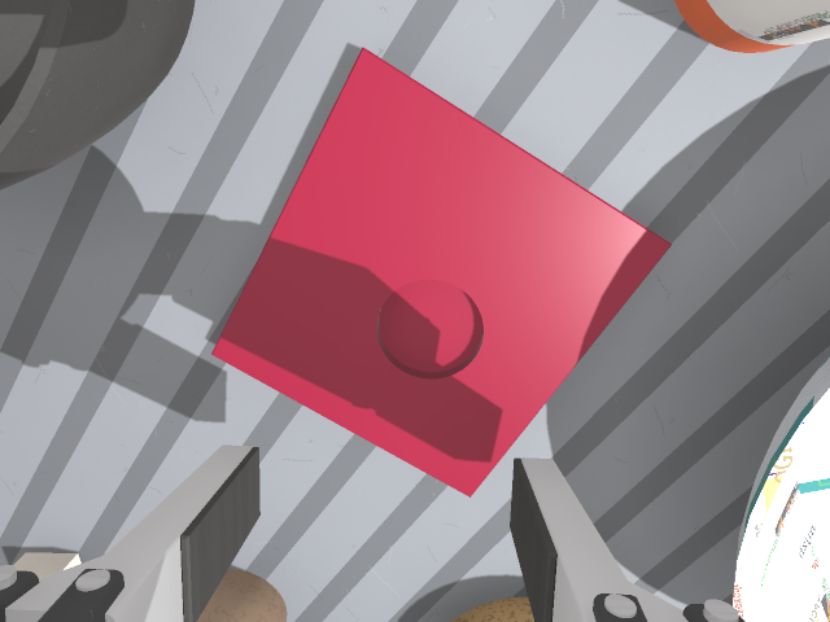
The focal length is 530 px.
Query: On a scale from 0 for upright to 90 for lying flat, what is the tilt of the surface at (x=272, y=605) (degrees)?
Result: 12°
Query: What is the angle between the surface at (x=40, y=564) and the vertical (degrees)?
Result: 0°
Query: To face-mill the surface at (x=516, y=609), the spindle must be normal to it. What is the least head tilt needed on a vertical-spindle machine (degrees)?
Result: 80°
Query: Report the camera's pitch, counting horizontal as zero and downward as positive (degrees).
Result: 70°
